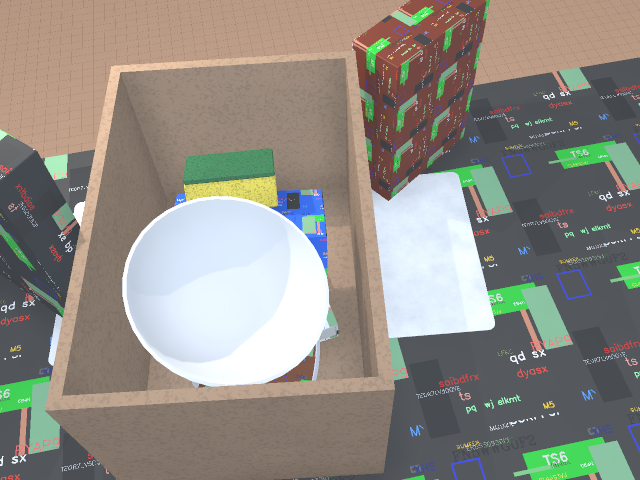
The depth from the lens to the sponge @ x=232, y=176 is 65.3 centimetres.
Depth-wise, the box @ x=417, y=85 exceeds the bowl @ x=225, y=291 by 12.7 centimetres.
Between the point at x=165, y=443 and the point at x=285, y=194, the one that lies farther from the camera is the point at x=285, y=194.
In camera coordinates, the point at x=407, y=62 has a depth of 69.5 centimetres.
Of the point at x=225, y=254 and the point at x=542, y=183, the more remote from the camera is the point at x=542, y=183.
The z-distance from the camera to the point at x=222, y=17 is 242.1 centimetres.
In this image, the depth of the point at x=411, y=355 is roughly 74.8 centimetres.
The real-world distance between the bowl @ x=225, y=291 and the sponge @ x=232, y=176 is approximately 11.6 centimetres.
